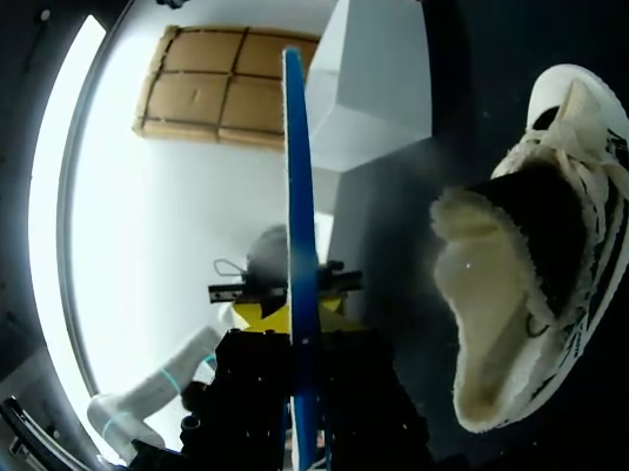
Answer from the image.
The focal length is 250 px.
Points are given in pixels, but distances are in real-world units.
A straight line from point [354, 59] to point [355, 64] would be 0.8 cm long.
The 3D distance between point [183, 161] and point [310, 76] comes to 105.9 cm.
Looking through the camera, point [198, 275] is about 140.4 cm away.
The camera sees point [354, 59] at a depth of 25.4 cm.
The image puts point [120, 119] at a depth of 116.3 cm.
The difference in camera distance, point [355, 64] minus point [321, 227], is -108.4 cm.
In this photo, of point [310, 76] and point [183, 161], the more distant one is point [183, 161].
